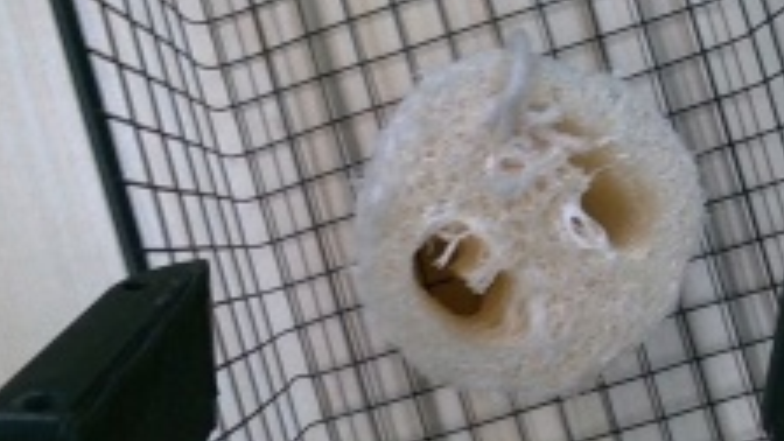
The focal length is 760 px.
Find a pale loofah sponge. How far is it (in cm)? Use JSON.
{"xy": [526, 208], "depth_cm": 13.2}
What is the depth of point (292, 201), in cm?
21.7
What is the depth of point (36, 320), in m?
0.223
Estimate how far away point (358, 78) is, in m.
0.215
